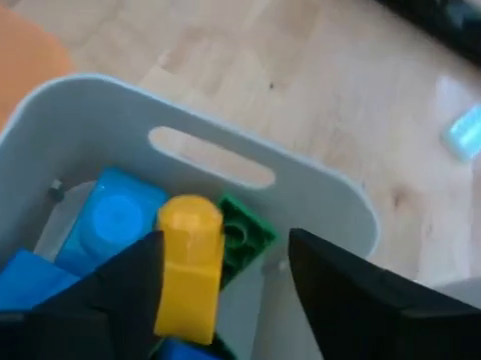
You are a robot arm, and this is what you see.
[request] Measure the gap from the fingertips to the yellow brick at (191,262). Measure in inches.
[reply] 0.9 in
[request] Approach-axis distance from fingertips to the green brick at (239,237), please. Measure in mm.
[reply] 33 mm
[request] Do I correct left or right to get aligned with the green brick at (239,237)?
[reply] right
